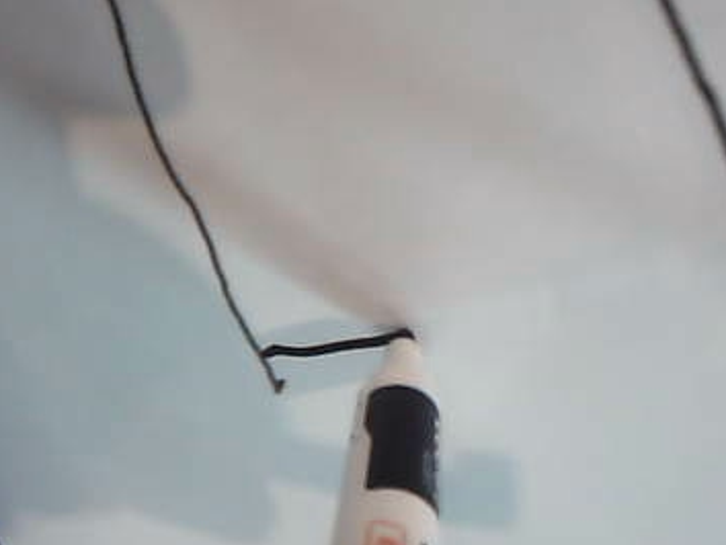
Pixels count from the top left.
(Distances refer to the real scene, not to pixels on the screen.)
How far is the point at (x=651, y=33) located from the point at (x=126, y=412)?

170mm

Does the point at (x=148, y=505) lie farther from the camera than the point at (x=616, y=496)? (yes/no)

yes

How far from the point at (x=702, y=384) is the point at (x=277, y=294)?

91mm

